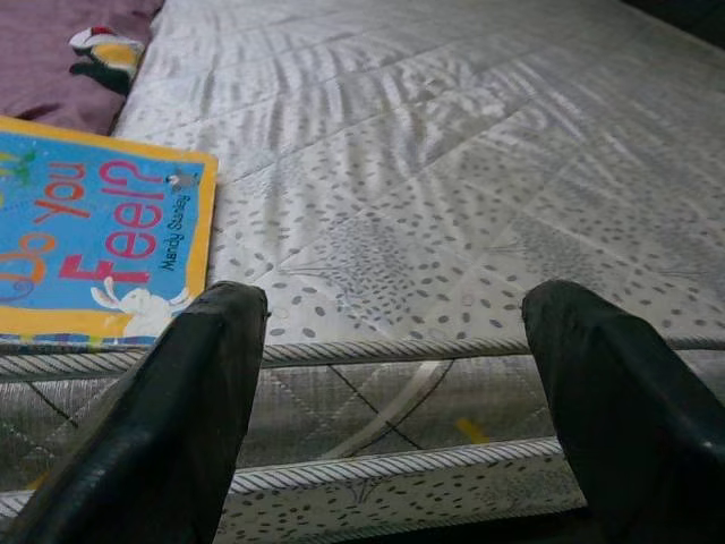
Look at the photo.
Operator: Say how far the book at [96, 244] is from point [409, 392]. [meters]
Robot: 0.200
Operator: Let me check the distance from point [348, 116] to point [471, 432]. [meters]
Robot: 0.341
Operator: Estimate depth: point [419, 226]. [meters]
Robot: 0.360
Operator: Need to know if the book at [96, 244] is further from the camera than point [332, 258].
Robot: No.
